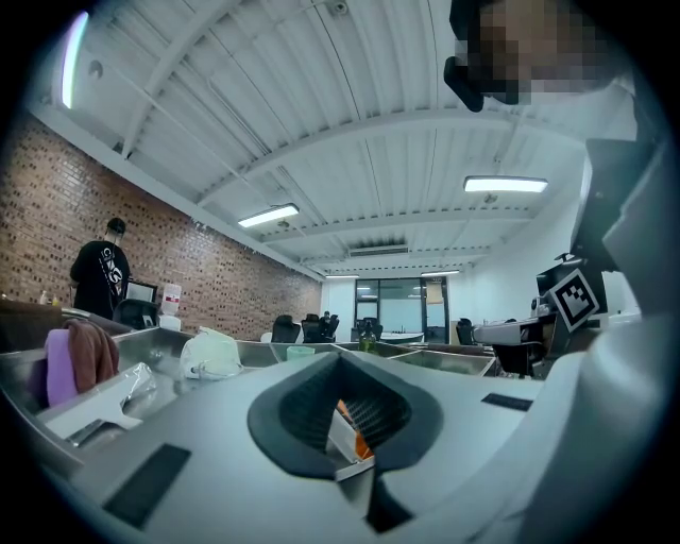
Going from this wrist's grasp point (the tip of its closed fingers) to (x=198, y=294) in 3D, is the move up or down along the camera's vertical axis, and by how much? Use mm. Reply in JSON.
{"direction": "down", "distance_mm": 432}

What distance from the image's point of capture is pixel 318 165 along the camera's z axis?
7.017ft

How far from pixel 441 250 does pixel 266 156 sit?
507.7 cm

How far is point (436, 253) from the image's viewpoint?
4561mm

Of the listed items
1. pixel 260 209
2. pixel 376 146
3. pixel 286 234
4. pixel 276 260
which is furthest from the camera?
pixel 276 260

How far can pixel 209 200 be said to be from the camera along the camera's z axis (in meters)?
2.493

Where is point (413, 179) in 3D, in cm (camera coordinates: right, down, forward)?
(118.5, -151.6, 227.5)

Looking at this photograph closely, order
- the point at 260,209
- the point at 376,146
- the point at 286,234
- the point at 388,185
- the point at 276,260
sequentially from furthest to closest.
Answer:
the point at 276,260 > the point at 286,234 > the point at 260,209 > the point at 388,185 > the point at 376,146

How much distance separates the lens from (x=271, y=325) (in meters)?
4.702

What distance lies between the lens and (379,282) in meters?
5.403

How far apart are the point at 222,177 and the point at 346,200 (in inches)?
93.90

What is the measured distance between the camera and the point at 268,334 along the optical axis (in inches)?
165.86

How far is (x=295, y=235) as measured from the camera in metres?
4.053

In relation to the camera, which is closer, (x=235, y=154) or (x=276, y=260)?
(x=235, y=154)

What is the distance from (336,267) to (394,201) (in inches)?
133.38

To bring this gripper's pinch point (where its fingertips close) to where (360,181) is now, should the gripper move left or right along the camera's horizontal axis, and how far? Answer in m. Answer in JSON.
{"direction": "right", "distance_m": 0.312}

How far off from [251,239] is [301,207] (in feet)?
6.256

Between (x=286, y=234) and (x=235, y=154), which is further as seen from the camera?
(x=286, y=234)

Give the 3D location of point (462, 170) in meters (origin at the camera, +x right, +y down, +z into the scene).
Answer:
(1.909, -1.592, 1.910)

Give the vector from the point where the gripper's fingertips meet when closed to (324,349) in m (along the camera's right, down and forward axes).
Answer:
(-0.072, 0.243, 0.460)

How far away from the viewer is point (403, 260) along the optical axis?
499.5cm

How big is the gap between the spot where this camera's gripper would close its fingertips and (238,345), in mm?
497

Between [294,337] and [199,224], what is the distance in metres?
3.060

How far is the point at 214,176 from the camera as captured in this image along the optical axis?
2.207m

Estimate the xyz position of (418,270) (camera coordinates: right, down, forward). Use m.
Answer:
(2.542, -0.031, 4.999)

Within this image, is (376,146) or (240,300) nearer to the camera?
(376,146)

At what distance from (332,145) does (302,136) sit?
0.480 meters
